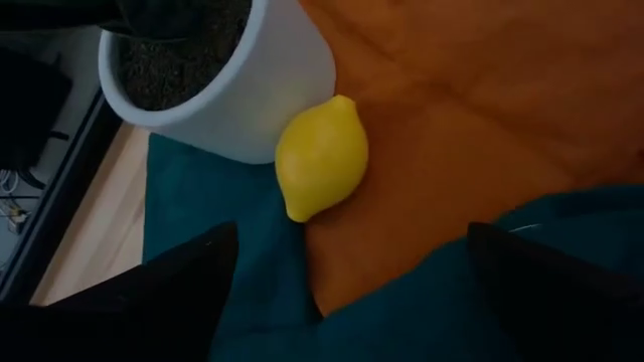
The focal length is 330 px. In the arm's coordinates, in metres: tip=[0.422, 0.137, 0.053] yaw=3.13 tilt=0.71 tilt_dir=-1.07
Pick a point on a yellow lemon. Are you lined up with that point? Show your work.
Yellow lemon: pixel (320, 158)
Where the gripper would land if it went straight down: (385, 248)
Error right in the picture ≈ -0.022 m
Error up in the picture ≈ 0.039 m
Picture right, in the arm's axes = (cos(yaw), sin(yaw)) = (cos(3.13), sin(3.13)) = (-1.000, 0.012)
Picture up, in the arm's axes = (-sin(yaw), cos(yaw)) = (-0.012, -1.000)
Move = error right × picture right + error up × picture up = -0.022 × (-1.000, 0.012) + 0.039 × (-0.012, -1.000) = (0.022, -0.039) m
Goal = tip + move = (0.422, 0.137) + (0.022, -0.039) = (0.444, 0.098) m
Length of the move = √(0.022² + (-0.039)²) = 0.045 m
Lined up (within 0.02 m)? 0.045 ≥ 0.02, so no
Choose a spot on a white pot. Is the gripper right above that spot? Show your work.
White pot: pixel (226, 84)
Where the gripper would land if it went straight down: (385, 248)
Error right in the picture ≈ -0.044 m
Error up in the picture ≈ 0.058 m
Picture right, in the arm's axes = (cos(yaw), sin(yaw)) = (cos(3.13), sin(3.13)) = (-1.000, 0.012)
Picture up, in the arm's axes = (-sin(yaw), cos(yaw)) = (-0.012, -1.000)
Move = error right × picture right + error up × picture up = -0.044 × (-1.000, 0.012) + 0.058 × (-0.012, -1.000) = (0.043, -0.059) m
Goal = tip + move = (0.422, 0.137) + (0.043, -0.059) = (0.465, 0.078) m
Length of the move = √(0.043² + (-0.059)²) = 0.073 m
Lined up (within 0.02 m)? 0.073 ≥ 0.02, so no
